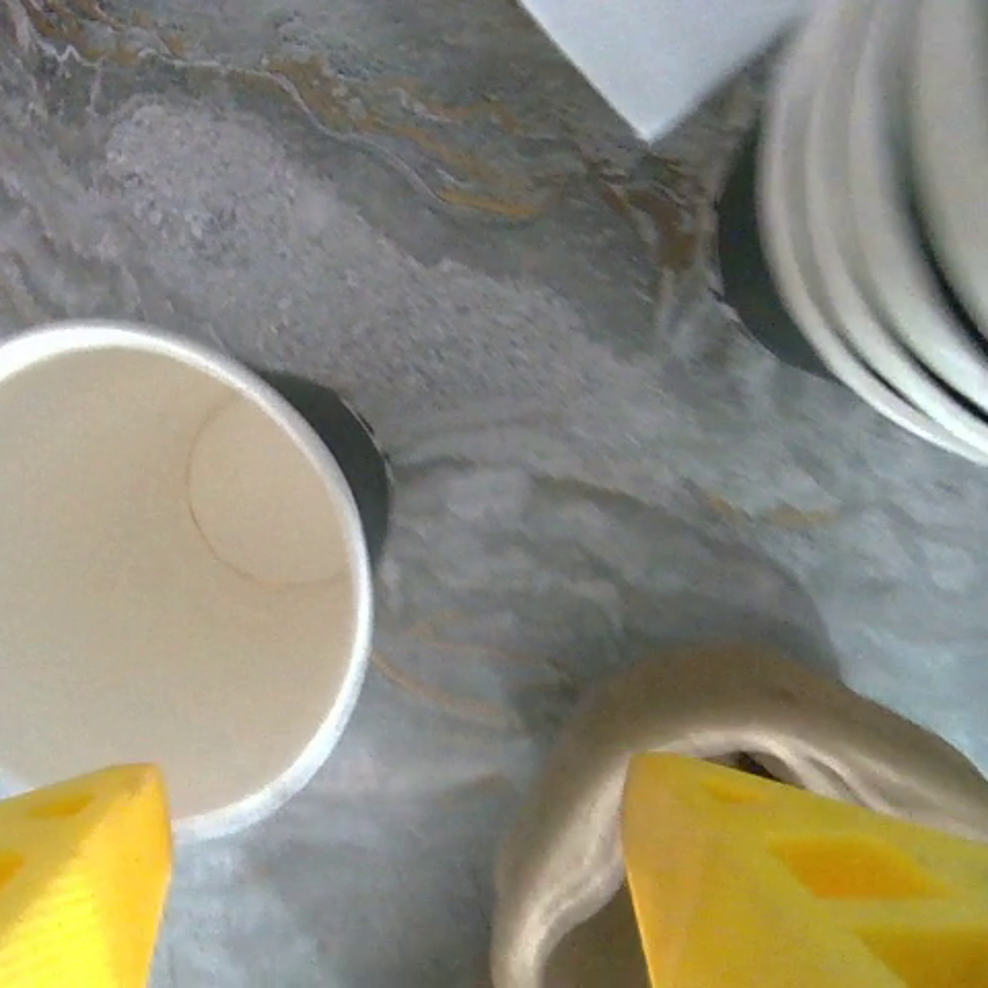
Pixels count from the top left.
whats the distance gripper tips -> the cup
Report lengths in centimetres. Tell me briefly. Straight-line range from the fingertips to the cup: 11.7 cm.
